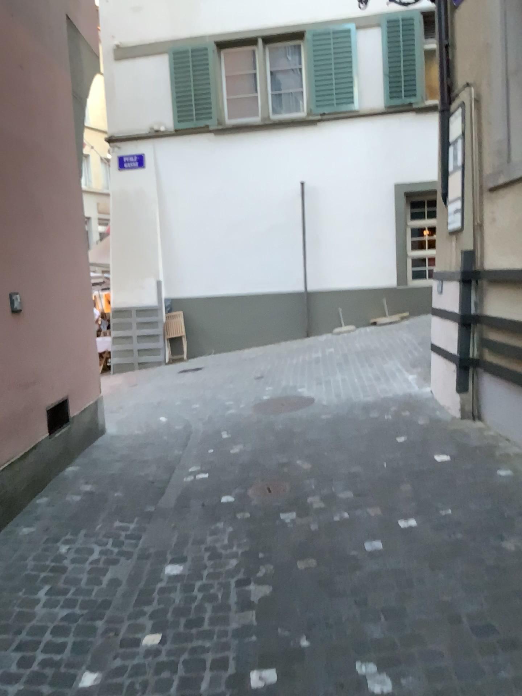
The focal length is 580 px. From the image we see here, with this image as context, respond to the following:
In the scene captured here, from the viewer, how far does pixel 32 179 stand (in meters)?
4.12

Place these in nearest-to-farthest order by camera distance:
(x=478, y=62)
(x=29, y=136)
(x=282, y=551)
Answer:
(x=282, y=551) → (x=29, y=136) → (x=478, y=62)

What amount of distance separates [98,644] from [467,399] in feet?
11.8

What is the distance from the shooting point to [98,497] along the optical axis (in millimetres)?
3959

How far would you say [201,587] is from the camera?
282cm

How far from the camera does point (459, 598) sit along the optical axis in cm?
252

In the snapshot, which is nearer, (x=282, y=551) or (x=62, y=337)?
(x=282, y=551)

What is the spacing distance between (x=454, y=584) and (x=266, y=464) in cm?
204

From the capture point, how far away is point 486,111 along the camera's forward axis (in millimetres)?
4348

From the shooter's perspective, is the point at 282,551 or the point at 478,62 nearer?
the point at 282,551

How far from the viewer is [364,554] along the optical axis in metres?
2.98

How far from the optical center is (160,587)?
9.34 feet

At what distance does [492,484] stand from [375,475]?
75cm

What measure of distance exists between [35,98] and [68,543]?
316 cm

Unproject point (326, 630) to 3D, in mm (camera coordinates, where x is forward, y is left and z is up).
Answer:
(2391, -272, -1189)

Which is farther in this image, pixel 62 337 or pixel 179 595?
pixel 62 337

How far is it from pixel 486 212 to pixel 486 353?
111 centimetres

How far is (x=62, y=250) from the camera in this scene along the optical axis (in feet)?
15.8

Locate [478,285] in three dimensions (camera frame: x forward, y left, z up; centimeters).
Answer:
(472, -177, 44)

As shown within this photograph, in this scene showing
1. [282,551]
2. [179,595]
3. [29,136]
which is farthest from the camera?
[29,136]

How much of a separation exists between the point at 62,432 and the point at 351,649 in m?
2.96

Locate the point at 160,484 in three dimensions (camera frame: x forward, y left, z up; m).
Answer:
(4.25, 0.72, -1.05)

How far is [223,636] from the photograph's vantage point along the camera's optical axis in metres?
2.43
